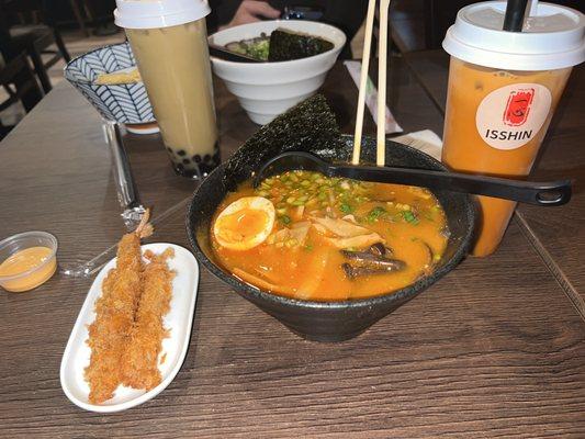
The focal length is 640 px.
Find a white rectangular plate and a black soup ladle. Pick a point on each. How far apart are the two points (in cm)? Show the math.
White rectangular plate: at (170, 344), depth ≈ 49.6 cm
Black soup ladle: at (425, 180), depth ≈ 46.3 cm
Gap across the image ≈ 22.7 cm
Depth gap = 49.6 - 46.3 = 3.3 cm
Straight-line distance = √(gap across the image² + depth gap²) = √(22.7² + 3.3²) = 22.9 cm
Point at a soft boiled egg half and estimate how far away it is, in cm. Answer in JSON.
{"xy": [245, 223], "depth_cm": 52.6}
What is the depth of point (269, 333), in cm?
50.4
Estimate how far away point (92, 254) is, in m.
0.596
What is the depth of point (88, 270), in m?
0.573
